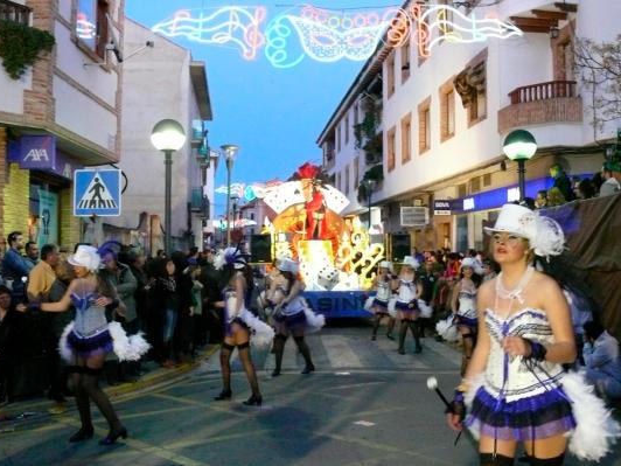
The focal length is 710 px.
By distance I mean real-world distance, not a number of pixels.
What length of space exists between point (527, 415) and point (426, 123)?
25812mm

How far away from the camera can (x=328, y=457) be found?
20.0 feet

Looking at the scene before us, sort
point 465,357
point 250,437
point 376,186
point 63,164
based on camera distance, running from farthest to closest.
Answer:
point 376,186 > point 63,164 > point 465,357 > point 250,437

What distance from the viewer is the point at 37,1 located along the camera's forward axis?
13763 millimetres

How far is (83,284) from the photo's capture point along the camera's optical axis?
6681 millimetres

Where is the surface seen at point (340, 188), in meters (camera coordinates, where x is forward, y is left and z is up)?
(52.95, -2.21, 3.29)

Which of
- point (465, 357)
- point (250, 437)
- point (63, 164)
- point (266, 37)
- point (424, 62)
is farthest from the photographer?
point (424, 62)

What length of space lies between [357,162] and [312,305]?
26.5 meters

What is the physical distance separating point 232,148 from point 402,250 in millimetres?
10519

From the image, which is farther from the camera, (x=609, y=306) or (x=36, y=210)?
(x=36, y=210)

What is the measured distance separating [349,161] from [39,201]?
3276 cm

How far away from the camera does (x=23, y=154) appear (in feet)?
45.2

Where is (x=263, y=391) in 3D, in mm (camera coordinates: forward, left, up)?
(9335, 617, -2073)

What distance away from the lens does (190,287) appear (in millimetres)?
12091

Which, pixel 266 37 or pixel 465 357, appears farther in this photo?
pixel 266 37

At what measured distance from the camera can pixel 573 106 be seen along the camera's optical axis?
1778cm

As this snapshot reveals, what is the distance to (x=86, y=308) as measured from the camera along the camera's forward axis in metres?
6.68

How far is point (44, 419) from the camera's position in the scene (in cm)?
787

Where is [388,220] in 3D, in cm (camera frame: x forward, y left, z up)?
(3834, -417, 69)

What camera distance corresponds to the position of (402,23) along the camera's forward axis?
15.6m

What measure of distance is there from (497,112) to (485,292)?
17201 millimetres

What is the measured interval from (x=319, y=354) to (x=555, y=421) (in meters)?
9.85

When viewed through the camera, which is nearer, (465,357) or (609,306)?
(609,306)
